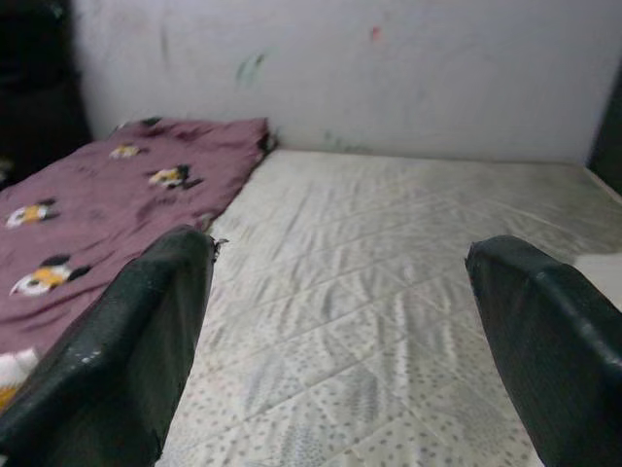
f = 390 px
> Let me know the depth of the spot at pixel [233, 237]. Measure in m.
0.883 m.
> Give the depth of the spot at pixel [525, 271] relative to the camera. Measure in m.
0.077 m.
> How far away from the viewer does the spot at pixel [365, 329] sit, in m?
0.641 m.
